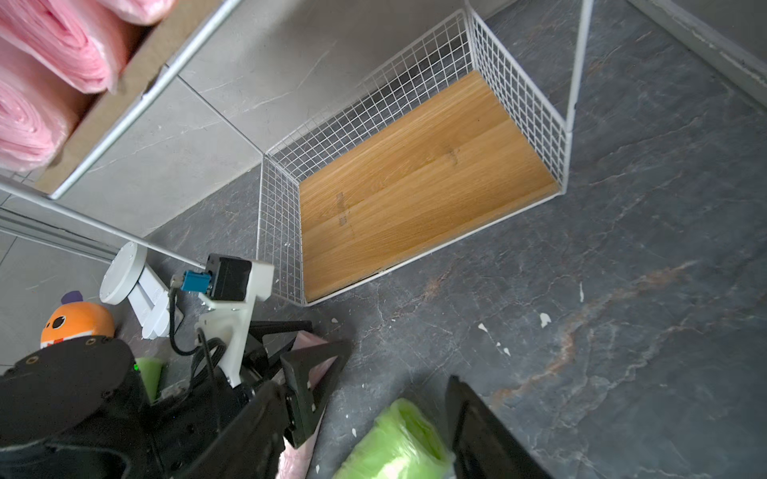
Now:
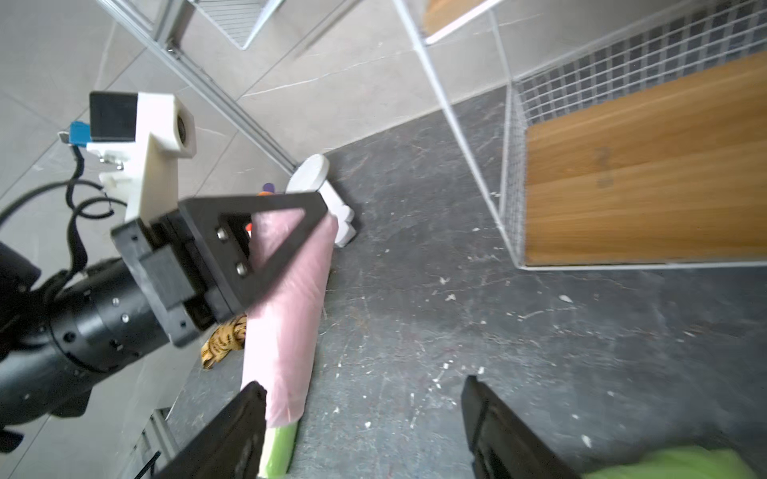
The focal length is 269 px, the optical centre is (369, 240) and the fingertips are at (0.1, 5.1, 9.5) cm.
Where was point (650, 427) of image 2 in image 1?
[382, 400]
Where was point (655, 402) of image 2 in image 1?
[383, 379]
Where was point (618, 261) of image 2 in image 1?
[356, 280]
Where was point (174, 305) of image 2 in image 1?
out of view
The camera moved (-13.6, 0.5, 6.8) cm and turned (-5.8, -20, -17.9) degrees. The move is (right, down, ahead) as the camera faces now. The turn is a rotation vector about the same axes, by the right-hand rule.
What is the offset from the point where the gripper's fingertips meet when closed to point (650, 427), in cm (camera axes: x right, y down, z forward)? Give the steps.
Match in image 1: (382, 400)
Lens distortion: small
With the camera's turn undone = (382, 400) rotated by (5.8, 20, 17.9) degrees = (429, 383)
Parallax in x = 429 - 650 = -221 px
Pixels from centre = 429 - 369 = 60 px
Depth = (focal length * move right - pixels from centre * move ahead) / parallax = (269 * (-13.6) - 60 * 6.8) / (-221) = (-3658.4 - 408) / (-221) = -4066.4 / (-221) = 18.4 cm
Right of the camera ~ 19.3 cm
Down from the camera ~ 12.0 cm
From the fingertips = (right, down, depth) - fingertips = (19.3, 12.0, 18.4) - (0.1, 5.1, 9.5) = (19.2, 6.9, 8.9) cm
Would the fingertips close on that exact spot? no
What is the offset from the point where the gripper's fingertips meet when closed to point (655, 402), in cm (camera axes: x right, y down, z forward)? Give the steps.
Match in image 1: (383, 379)
Lens distortion: small
With the camera's turn undone = (383, 379) rotated by (5.8, 20, 17.9) degrees = (437, 365)
Parallax in x = 437 - 655 = -218 px
Pixels from centre = 437 - 369 = 68 px
Depth = (focal length * move right - pixels from centre * move ahead) / parallax = (269 * (-13.6) - 68 * 6.8) / (-218) = (-3658.4 - 462.4) / (-218) = -4120.8 / (-218) = 18.9 cm
Right of the camera ~ 20.2 cm
Down from the camera ~ 10.7 cm
From the fingertips = (right, down, depth) - fingertips = (20.2, 10.7, 18.9) - (0.1, 5.1, 9.5) = (20.1, 5.6, 9.4) cm
Would the fingertips close on that exact spot? no
